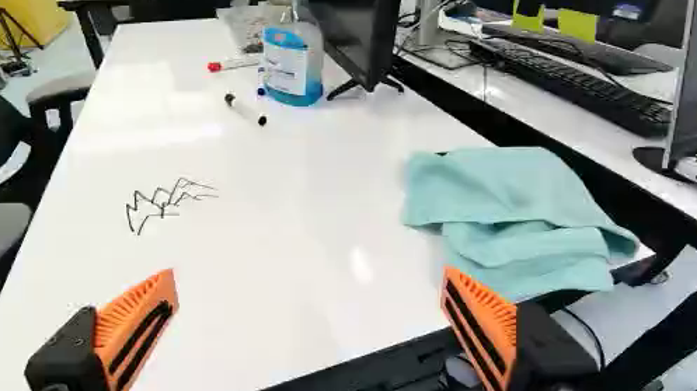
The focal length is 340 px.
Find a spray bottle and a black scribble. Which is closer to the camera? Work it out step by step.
Spray bottle: at (292, 51), depth ≈ 53.8 cm
Black scribble: at (164, 203), depth ≈ 38.2 cm
Comparison: 38.2 < 53.8
Answer: black scribble
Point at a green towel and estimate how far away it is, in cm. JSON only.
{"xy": [515, 217], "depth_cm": 31.6}
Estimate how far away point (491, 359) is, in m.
0.131
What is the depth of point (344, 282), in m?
0.298
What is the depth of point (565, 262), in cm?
28.7
